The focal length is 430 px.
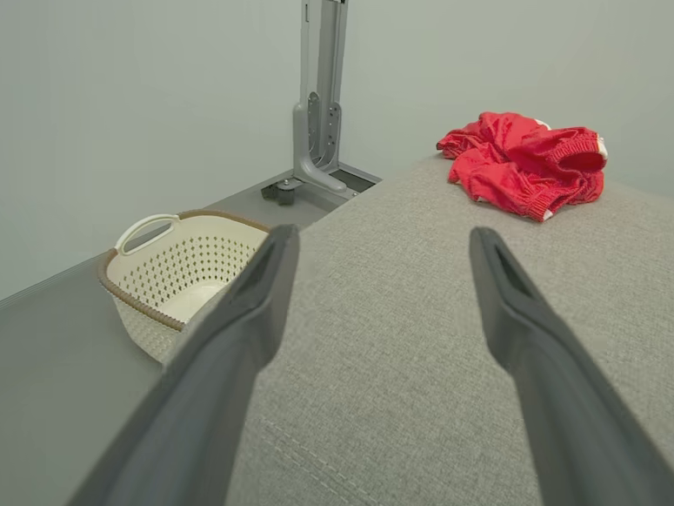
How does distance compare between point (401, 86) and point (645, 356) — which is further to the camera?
point (401, 86)

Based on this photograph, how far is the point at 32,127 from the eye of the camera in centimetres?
59.9

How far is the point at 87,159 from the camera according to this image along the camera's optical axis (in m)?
0.678

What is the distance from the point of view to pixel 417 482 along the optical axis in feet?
0.729

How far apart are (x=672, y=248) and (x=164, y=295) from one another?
727 mm

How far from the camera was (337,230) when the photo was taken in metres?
0.383

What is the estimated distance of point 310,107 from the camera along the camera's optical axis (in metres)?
1.039

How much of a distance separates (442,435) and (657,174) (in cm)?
74.2

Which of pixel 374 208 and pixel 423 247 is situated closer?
pixel 423 247

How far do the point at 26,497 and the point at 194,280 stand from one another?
38.4 centimetres

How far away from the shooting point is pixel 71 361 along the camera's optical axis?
628mm

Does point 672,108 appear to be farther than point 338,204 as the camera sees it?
No

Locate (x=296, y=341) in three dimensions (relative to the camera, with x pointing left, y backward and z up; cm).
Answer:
(2.5, -28.1, -5.6)

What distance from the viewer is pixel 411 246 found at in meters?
0.356

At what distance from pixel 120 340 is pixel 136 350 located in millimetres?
34

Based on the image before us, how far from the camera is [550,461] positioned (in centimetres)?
6.3

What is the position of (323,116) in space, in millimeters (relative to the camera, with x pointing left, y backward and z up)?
(33, -1072, 354)

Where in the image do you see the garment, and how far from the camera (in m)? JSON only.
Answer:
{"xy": [526, 165], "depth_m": 0.438}

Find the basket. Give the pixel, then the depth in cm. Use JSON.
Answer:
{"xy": [180, 275], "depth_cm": 78.1}
